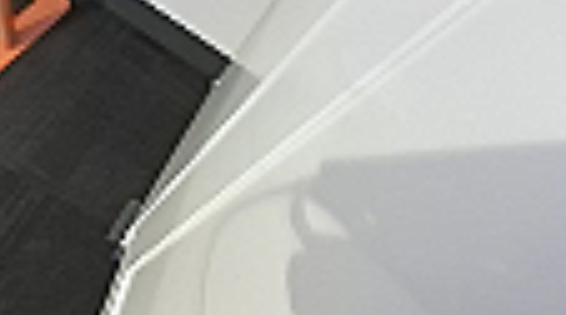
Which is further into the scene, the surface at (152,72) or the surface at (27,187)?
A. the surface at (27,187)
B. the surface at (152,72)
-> B.
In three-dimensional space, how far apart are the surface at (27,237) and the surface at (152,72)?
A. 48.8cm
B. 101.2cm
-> A.
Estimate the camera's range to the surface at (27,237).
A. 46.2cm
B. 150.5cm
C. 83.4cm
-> C.
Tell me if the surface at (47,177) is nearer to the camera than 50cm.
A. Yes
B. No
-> B.
